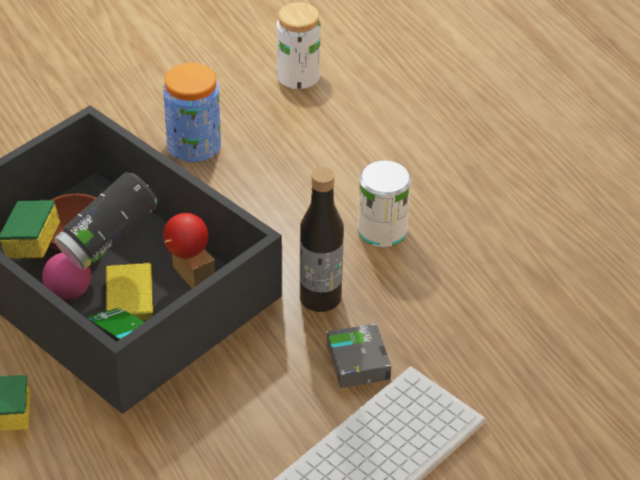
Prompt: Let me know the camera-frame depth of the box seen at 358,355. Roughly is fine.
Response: Roughly 7 feet from the viewpoint.

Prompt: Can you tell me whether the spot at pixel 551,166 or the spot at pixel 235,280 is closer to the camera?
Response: The closer one is the spot at pixel 235,280.

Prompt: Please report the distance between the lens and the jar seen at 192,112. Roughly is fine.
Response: Approximately 8 feet.

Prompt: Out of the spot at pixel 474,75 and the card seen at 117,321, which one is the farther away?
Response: The spot at pixel 474,75, I'd say.

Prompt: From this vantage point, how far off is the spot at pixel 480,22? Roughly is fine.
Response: Depth: 9 feet.

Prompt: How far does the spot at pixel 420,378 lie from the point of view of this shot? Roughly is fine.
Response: Roughly 7 feet.

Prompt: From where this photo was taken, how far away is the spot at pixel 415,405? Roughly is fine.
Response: 7 feet, roughly.

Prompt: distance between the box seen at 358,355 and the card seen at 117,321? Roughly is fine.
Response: Approximately 1 foot.

